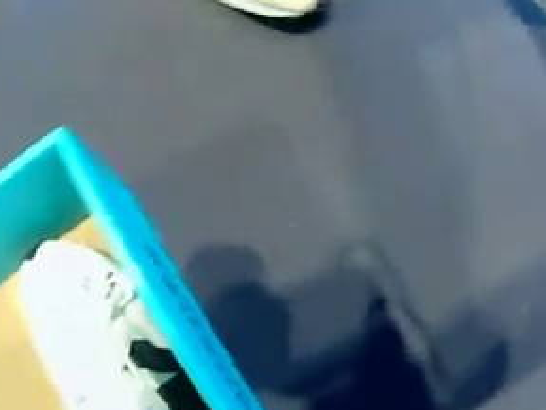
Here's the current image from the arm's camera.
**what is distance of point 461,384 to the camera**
333 mm

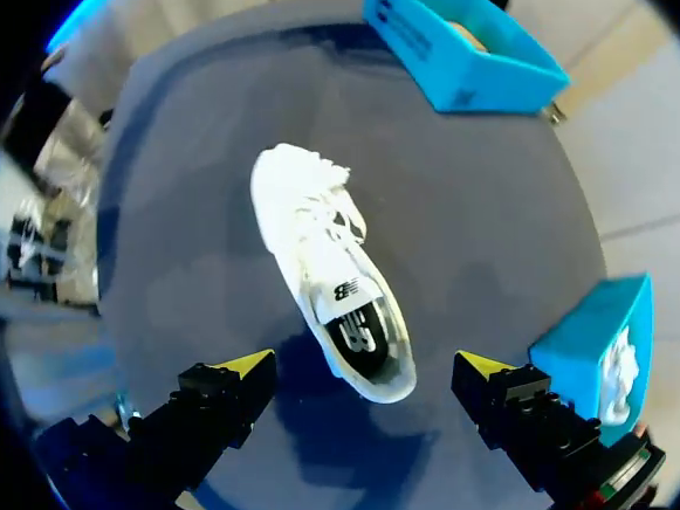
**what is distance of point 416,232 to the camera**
302 mm

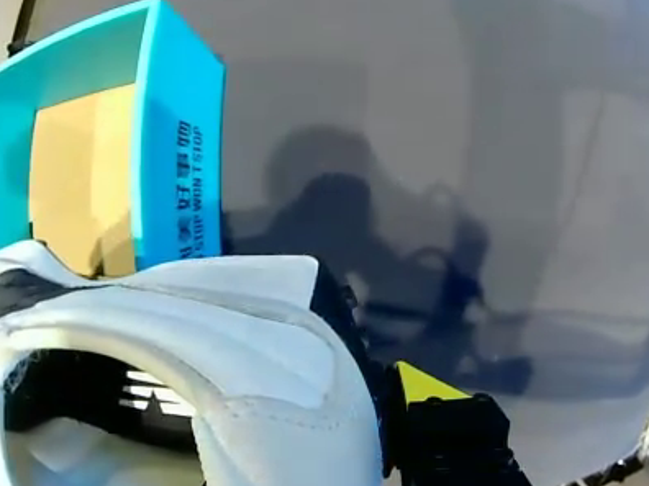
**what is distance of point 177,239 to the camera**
238 mm

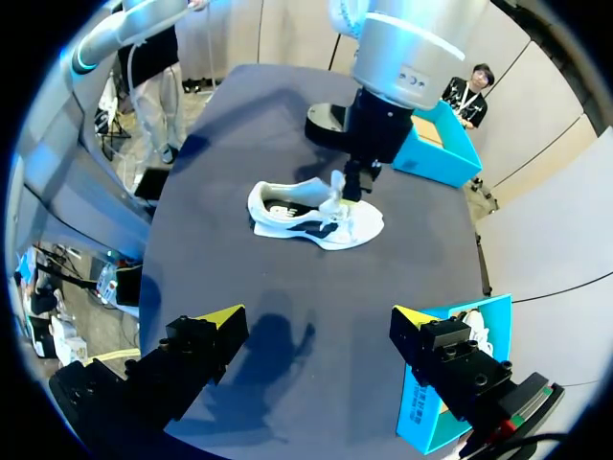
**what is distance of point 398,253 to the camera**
475 mm

